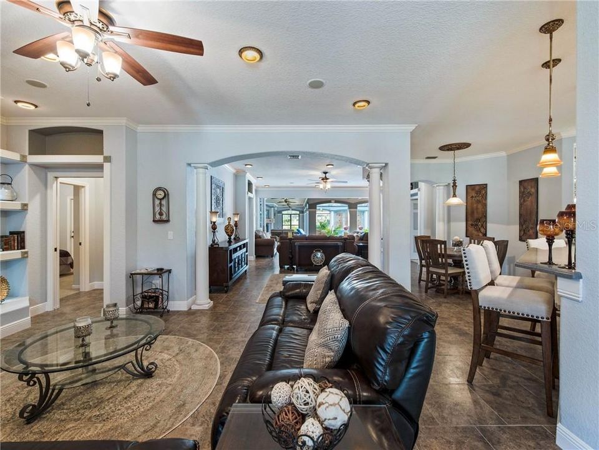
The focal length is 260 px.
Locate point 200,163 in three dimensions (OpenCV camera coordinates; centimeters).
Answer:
(-150, -93, 396)

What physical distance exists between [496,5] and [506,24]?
0.25 m

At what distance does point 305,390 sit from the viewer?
0.81 m

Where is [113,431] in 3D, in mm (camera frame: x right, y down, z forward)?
(-1200, 1328, 1684)

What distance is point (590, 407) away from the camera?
1.40 meters

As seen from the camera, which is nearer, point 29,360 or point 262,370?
point 262,370

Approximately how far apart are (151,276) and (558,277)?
4.50 meters

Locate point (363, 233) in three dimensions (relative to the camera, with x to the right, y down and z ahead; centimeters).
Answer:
(218, 29, 891)

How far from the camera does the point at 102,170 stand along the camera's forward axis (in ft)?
13.2

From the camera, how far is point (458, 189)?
6.04 meters

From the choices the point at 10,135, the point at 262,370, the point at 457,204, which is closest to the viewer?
the point at 262,370

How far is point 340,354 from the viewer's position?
1.38 metres

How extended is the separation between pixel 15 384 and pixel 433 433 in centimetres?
326

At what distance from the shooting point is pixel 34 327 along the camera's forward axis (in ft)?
11.0

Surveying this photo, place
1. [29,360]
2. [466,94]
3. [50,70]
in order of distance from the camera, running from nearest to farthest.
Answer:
[29,360] < [50,70] < [466,94]

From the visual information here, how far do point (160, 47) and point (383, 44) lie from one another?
1658mm

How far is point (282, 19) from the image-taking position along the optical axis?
1.84 meters

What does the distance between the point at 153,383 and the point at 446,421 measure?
7.42ft

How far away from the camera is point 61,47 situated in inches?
63.3

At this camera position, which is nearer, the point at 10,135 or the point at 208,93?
the point at 208,93

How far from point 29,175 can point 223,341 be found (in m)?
3.59

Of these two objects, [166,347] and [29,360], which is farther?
[166,347]

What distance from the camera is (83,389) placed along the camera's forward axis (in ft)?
6.94
